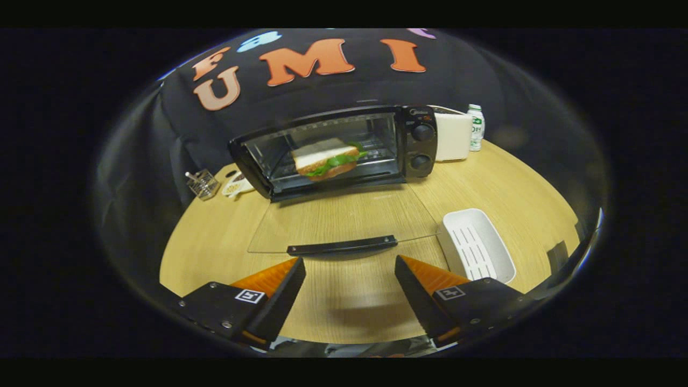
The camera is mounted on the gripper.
What is the Euclidean distance between the surface at column 432, row 289 and the door handle at column 342, row 246 in centimetres? Round it. Spell it out. Fifteen centimetres.
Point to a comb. No comb in view.
